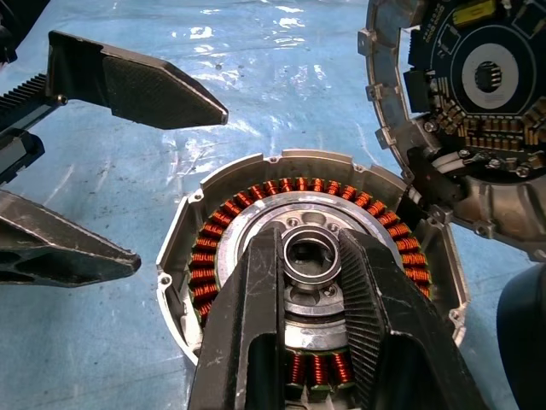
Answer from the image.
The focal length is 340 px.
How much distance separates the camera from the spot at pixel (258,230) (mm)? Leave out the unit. 114
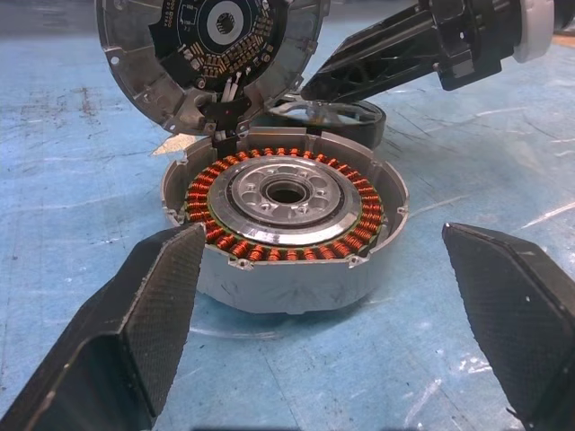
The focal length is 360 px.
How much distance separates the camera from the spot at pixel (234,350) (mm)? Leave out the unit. 119
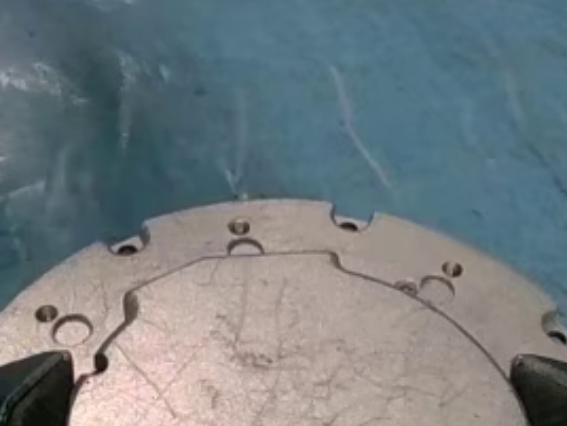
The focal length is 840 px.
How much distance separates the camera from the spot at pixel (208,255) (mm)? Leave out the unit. 118
